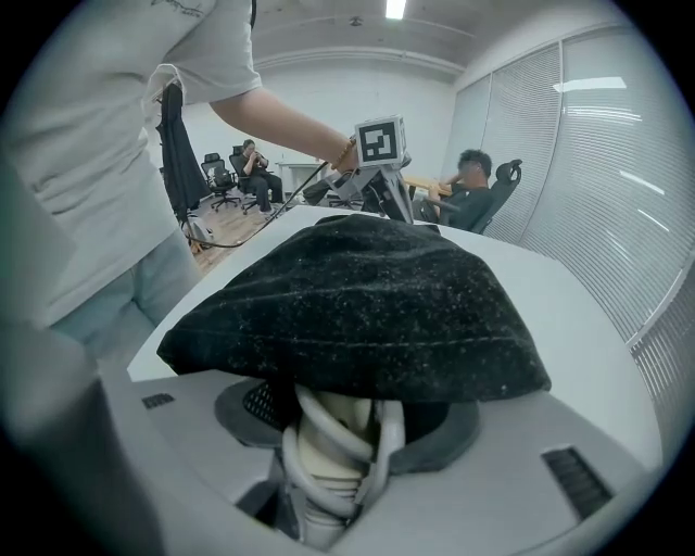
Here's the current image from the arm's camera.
Of the point at [351, 143] and the point at [346, 184], the one farther from the camera is the point at [346, 184].
The z-distance from the camera to the point at [277, 162] is 249.2 centimeters.
Compared with the point at [464, 220], the point at [231, 191] is farther from the lens by 174.3 centimeters.
A straight line from the point at [351, 143] to the point at [328, 147] would be 3.9 centimeters long.
Of the point at [224, 166] and the point at [328, 147], the more distant from the viewpoint is the point at [224, 166].
The actual distance between the point at [346, 184] and the point at [464, 220] is close to 88.4 centimeters.
